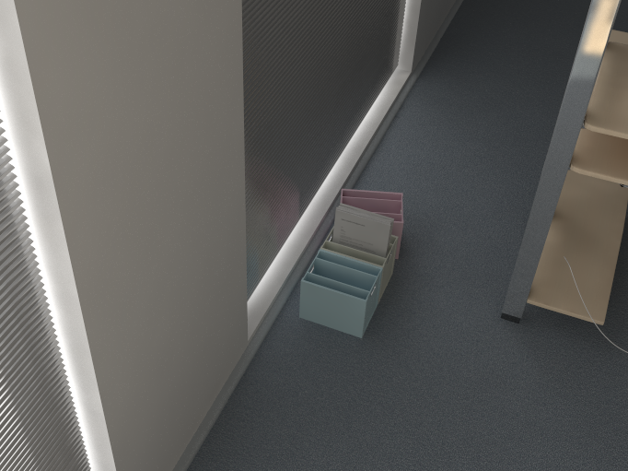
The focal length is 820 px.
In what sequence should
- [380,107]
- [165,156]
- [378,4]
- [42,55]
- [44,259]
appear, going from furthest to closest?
[380,107] > [378,4] > [165,156] > [44,259] > [42,55]

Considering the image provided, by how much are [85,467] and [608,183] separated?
8.04ft

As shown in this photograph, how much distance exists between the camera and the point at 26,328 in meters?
1.62

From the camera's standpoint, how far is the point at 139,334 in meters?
2.00

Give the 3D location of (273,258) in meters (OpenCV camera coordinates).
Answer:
(-0.16, 0.09, 3.14)

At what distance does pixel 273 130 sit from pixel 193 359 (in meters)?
0.82

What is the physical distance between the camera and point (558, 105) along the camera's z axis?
4188mm

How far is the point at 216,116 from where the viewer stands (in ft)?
6.81

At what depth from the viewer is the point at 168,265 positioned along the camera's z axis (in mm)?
2046

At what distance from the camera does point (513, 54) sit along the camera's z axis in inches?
179

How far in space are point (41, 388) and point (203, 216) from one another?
0.64 meters

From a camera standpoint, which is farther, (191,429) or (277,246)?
(277,246)

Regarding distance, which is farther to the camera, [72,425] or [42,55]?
[72,425]

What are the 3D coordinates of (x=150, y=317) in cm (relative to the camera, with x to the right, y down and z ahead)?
(-41, 21, 203)

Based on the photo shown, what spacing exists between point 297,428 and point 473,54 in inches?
103

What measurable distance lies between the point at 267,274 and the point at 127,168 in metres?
1.48

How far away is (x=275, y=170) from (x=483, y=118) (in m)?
1.59

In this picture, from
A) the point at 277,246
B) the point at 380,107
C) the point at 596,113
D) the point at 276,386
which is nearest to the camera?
the point at 596,113

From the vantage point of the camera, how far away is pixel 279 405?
9.03 feet

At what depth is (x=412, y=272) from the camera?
128 inches

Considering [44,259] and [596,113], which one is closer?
[44,259]

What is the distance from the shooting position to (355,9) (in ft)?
10.6

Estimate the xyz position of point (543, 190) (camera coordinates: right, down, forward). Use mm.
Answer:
(732, -145, 2677)
